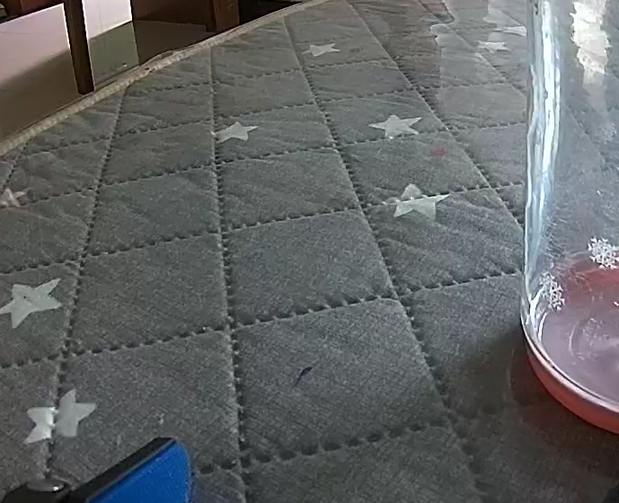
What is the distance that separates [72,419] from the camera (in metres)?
0.177

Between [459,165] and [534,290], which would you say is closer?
[534,290]

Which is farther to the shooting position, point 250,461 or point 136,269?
point 136,269

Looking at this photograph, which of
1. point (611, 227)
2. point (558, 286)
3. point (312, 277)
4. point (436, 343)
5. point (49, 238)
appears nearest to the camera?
point (611, 227)

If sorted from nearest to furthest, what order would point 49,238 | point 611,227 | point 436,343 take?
point 611,227 → point 436,343 → point 49,238

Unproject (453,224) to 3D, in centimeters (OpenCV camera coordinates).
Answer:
(5.2, -1.0, 24.1)

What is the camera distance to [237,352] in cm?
19.4

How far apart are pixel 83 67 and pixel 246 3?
801mm

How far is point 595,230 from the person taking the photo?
0.134 m

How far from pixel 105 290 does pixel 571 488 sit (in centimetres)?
16.1

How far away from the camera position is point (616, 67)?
11.2cm

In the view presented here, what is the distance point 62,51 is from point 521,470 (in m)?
3.139

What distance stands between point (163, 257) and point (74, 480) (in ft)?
0.318

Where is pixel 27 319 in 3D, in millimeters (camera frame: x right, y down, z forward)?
(-98, 22, 216)

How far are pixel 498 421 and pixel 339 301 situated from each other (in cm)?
6.7

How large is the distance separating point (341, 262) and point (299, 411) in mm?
67

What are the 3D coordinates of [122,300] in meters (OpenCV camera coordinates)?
(-0.063, 0.016, 0.220)

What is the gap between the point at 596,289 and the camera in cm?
14.0

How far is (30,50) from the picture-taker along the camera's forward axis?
9.839 feet

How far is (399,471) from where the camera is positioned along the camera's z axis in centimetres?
15.4

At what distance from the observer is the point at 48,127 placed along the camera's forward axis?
352mm

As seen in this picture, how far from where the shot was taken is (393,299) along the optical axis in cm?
20.8

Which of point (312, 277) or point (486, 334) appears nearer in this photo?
point (486, 334)
